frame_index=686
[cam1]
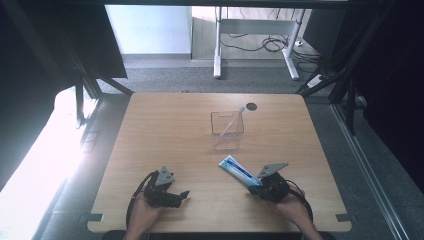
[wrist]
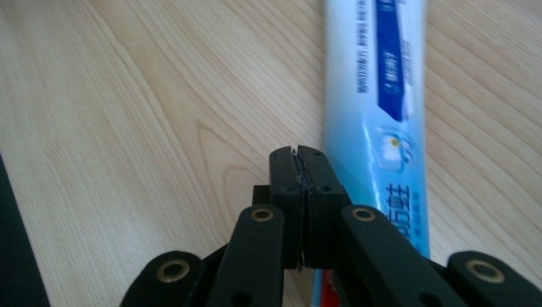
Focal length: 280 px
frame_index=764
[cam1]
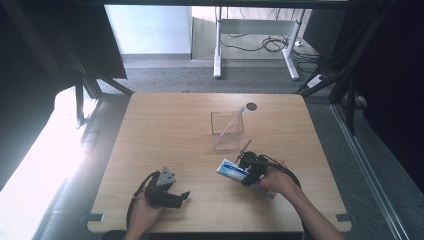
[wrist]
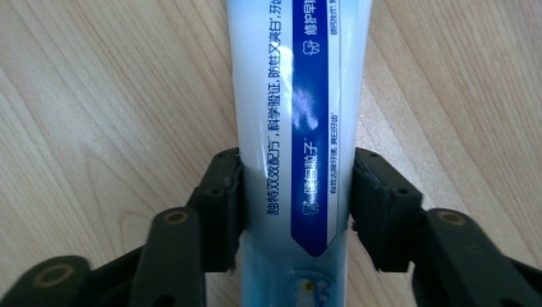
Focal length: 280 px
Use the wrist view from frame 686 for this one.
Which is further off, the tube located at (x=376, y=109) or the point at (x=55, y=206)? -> point at (x=55, y=206)
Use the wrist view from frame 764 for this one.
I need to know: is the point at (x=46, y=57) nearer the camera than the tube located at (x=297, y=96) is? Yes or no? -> no
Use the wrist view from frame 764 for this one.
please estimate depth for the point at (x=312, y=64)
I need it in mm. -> 72
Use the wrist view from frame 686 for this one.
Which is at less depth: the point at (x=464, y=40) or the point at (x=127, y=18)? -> point at (x=464, y=40)
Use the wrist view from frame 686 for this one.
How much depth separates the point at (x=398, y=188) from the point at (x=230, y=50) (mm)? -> 73
